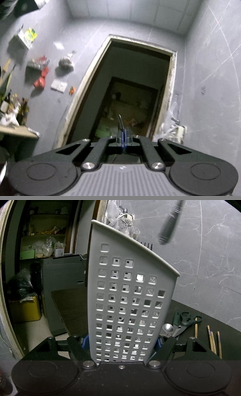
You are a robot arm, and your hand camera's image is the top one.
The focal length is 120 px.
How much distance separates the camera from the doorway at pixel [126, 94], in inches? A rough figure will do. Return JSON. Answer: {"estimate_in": 90}
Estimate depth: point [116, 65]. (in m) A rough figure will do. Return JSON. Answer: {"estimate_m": 2.32}
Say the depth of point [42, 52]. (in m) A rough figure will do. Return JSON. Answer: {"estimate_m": 1.16}
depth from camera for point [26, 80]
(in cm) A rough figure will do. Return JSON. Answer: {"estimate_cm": 103}
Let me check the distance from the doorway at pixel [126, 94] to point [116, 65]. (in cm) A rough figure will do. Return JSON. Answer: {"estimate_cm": 63}
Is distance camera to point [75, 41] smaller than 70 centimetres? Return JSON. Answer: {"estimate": false}
